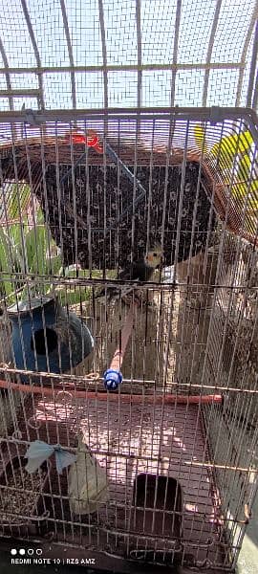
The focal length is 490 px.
How far off is the cockatiel bird at x=135, y=274 from the surface at x=108, y=177? Tell me briefly. It comes to 1.1 feet.
Does the surface at x=85, y=488 or the cockatiel bird sit farther from the camera? Tell me briefly. The farther one is the cockatiel bird.
How far is the surface at x=57, y=479 from where the picture was taken? Tell me briefly. Approximately 4.4 feet.
depth from camera for the surface at x=49, y=356
Tell me briefly. Approximately 3.7 feet.
